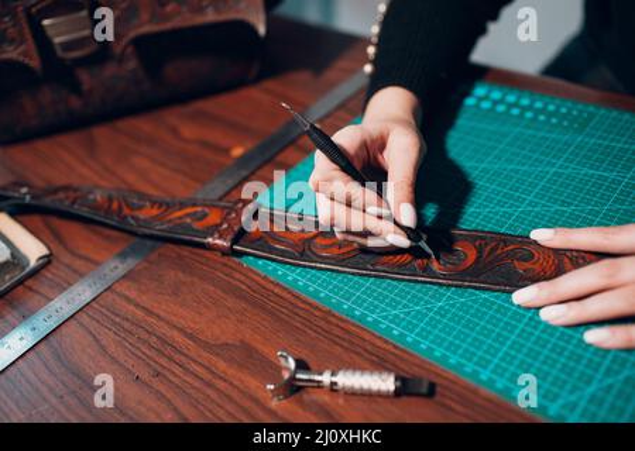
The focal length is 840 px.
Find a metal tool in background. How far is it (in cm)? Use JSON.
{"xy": [346, 381], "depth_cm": 58.8}
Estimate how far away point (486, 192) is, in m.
0.717
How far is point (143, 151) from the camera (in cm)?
83.2
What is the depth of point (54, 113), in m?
0.839
